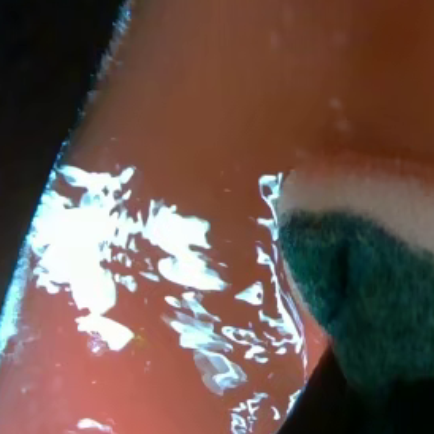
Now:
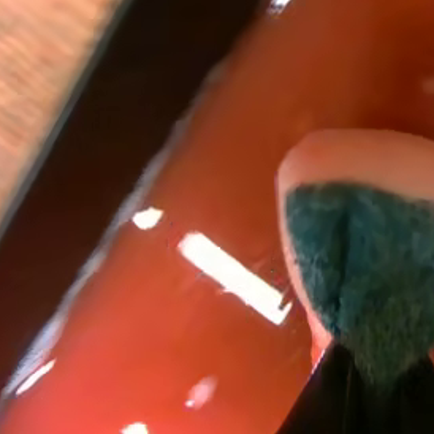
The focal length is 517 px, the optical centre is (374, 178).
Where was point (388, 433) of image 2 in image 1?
on the gripper
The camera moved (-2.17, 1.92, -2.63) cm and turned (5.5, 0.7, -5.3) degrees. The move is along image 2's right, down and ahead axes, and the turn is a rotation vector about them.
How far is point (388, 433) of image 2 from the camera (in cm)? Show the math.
Match in image 1: it moves with the camera, so can't triangulate
Depth ≈ 7.3 cm
